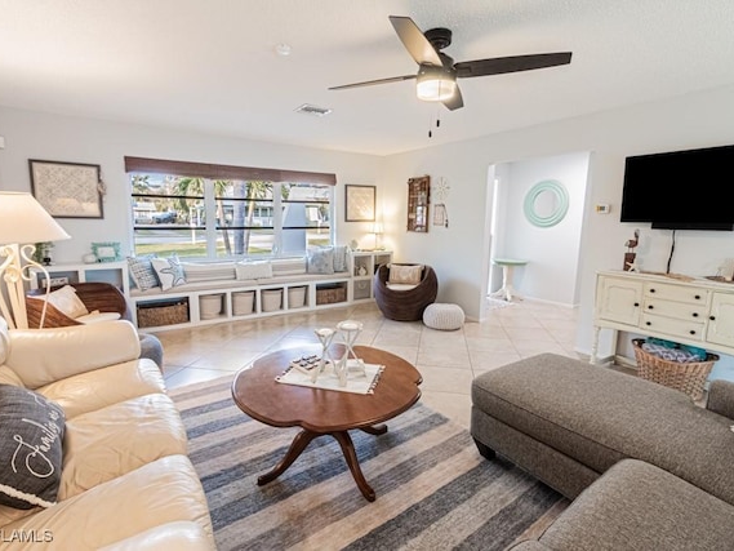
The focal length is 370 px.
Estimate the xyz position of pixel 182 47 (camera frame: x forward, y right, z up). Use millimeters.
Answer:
(2285, -1119, 1389)

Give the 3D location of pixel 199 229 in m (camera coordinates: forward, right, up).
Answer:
(4.95, -2.21, 0.61)

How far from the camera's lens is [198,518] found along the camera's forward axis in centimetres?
113

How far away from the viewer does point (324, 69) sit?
256 centimetres

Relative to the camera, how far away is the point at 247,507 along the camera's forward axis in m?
1.71

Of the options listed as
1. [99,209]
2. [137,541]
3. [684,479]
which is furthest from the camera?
[99,209]

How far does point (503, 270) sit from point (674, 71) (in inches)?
167

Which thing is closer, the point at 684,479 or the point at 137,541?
the point at 137,541

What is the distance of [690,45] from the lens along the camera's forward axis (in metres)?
2.09

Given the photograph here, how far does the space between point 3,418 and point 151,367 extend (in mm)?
861

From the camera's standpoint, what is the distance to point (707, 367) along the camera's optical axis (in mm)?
2569

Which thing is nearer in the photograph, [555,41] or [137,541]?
[137,541]

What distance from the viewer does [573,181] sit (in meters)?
5.56

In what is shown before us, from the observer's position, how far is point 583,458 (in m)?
1.56

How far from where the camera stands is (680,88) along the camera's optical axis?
276 cm

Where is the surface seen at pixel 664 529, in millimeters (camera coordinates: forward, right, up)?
(1037, 849, -723)

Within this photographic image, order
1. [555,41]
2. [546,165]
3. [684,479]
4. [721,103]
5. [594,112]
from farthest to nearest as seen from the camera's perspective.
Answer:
1. [546,165]
2. [594,112]
3. [721,103]
4. [555,41]
5. [684,479]

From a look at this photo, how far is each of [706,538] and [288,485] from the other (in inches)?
63.2

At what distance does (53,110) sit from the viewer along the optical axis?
375 cm

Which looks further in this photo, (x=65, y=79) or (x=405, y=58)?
(x=65, y=79)

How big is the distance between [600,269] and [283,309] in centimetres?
388

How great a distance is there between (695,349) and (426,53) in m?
2.98

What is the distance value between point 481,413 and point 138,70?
320 centimetres
